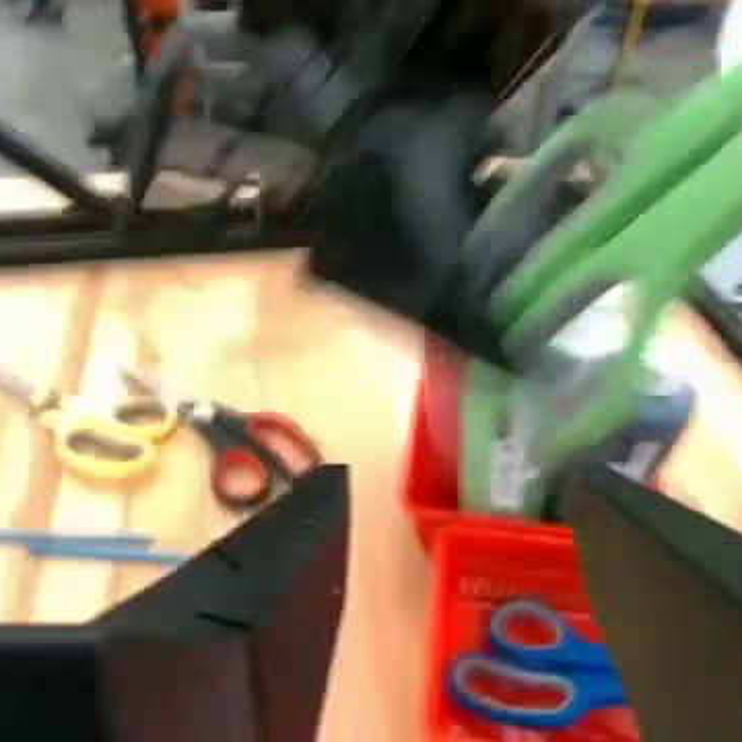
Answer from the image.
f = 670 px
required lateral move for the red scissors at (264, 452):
Left
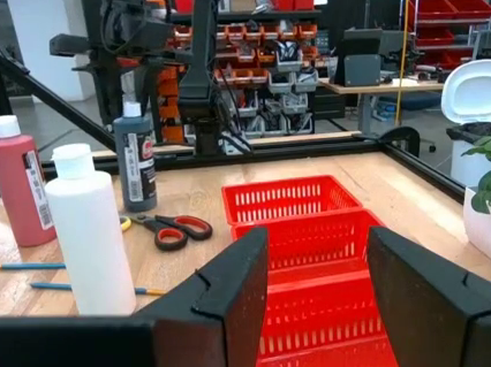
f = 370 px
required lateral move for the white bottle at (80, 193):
Left
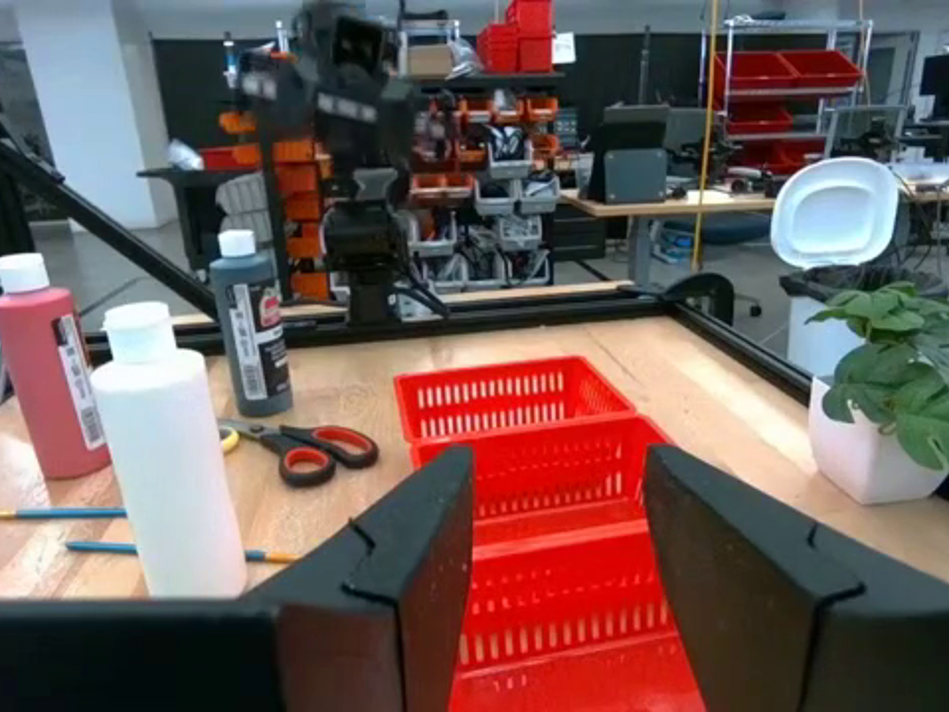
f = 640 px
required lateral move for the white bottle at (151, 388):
Left
